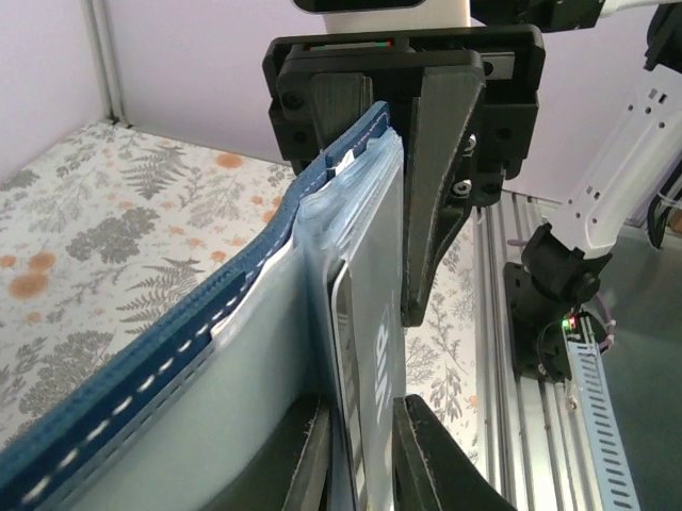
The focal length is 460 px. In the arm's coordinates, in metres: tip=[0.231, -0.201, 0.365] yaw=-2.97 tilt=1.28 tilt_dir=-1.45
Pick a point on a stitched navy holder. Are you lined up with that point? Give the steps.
Stitched navy holder: pixel (31, 468)
Where the gripper would land, going straight down: (363, 420)
Error right in the picture ~ -0.035 m
Error up in the picture ~ -0.032 m
Picture right, in the arm's axes = (cos(yaw), sin(yaw)) = (cos(-2.97), sin(-2.97)) = (-0.985, -0.171)
Picture up, in the arm's axes = (-sin(yaw), cos(yaw)) = (0.171, -0.985)
Move = error right * picture right + error up * picture up = -0.035 * (-0.985, -0.171) + (-0.032) * (0.171, -0.985) = (0.029, 0.038) m
Goal = tip + move = (0.231, -0.201) + (0.029, 0.038) = (0.260, -0.163) m
Length of the move = sqrt(0.029**2 + 0.038**2) = 0.048 m
Lined up (within 0.02 m)? 0.048 >= 0.02, so no
